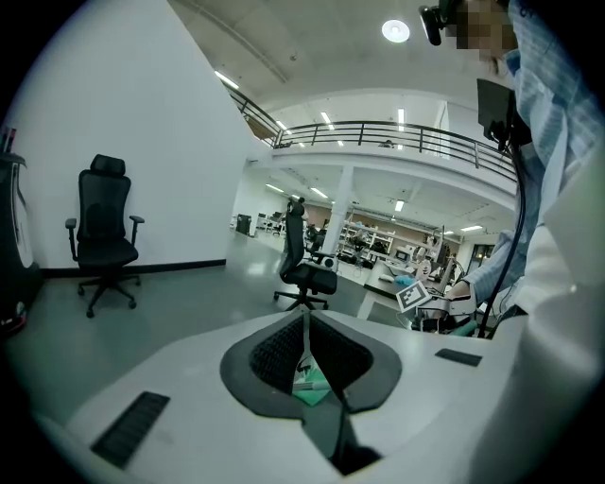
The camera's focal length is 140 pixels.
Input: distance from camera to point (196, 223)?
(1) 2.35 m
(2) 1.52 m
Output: 2
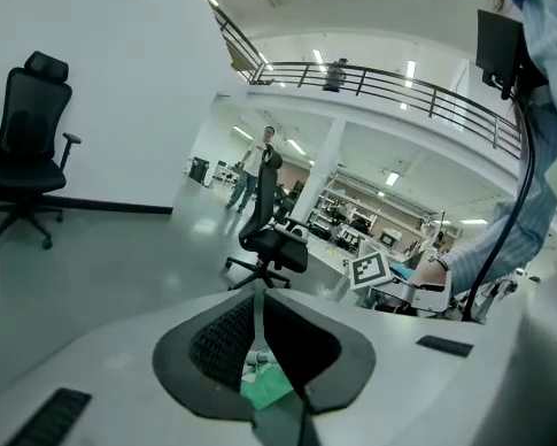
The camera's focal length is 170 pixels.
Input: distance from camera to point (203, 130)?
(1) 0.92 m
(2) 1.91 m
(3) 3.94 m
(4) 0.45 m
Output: 3
